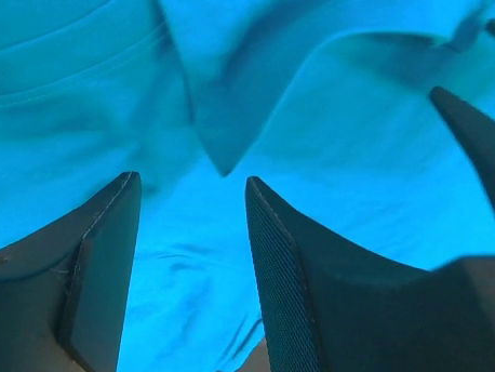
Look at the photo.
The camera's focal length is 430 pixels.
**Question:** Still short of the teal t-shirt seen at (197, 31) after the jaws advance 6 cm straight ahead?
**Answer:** No

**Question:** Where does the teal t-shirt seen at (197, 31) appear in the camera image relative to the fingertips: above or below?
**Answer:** Above

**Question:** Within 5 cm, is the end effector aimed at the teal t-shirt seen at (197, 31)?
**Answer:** Yes

